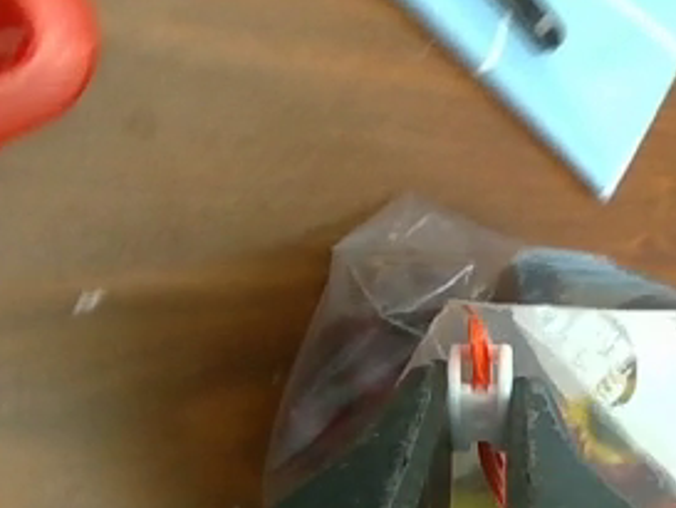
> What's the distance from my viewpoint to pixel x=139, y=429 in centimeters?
31.4
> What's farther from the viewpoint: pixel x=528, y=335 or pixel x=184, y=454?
pixel x=184, y=454
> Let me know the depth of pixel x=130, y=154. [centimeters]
30.2
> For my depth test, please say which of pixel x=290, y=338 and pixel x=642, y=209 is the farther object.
pixel x=642, y=209
